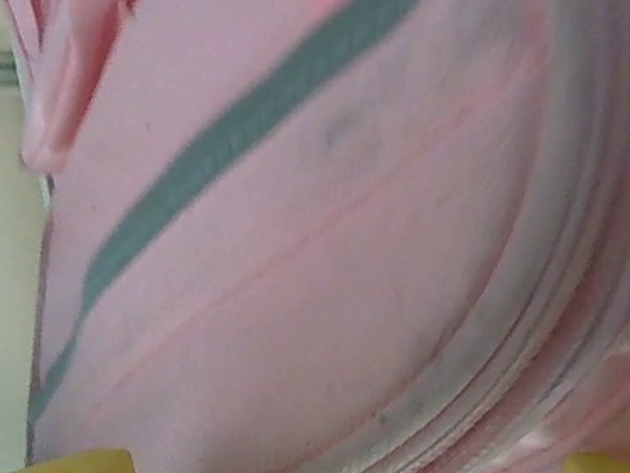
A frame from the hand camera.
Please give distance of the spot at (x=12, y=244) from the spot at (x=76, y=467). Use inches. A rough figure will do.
30 in
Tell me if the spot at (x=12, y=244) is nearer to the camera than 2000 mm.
yes
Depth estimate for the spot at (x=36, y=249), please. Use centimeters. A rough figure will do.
79 cm
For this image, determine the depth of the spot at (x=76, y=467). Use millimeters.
83 mm
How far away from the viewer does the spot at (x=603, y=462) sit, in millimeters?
82 mm
